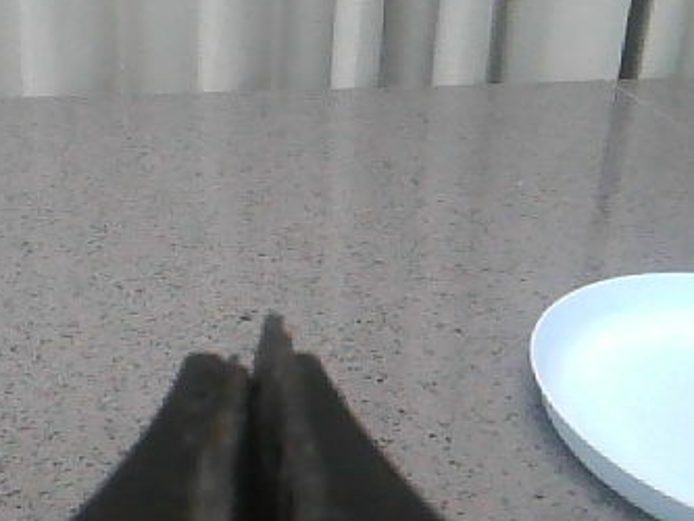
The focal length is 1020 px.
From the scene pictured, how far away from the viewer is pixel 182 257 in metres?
0.527

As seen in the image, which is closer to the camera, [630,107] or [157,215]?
[157,215]

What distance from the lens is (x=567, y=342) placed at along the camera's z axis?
453mm

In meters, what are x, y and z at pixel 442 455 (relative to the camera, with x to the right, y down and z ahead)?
(0.035, 0.073, 0.396)

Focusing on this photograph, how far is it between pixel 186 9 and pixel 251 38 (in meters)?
0.056

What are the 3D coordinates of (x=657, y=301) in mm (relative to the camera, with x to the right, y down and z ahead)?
(142, 18, 490)

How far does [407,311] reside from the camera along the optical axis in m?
0.492

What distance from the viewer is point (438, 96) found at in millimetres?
792

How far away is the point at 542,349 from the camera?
43.3cm

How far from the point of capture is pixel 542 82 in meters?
0.837

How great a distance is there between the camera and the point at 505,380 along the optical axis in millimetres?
444

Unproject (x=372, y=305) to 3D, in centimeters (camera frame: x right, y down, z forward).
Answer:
(1.2, 2.1, 49.4)

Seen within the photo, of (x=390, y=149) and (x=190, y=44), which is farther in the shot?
(x=190, y=44)

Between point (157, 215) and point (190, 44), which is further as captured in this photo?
point (190, 44)

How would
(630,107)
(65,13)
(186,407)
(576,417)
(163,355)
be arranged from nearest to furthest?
(186,407) → (576,417) → (163,355) → (65,13) → (630,107)

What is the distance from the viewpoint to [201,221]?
0.567 metres

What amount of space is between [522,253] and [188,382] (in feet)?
1.500

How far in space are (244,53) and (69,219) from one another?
0.283 m

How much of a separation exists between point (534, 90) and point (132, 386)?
19.60 inches

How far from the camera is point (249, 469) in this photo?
11.1 cm

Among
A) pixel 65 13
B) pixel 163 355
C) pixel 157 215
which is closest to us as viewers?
pixel 163 355

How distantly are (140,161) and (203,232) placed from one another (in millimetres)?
114

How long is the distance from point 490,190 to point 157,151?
0.216m
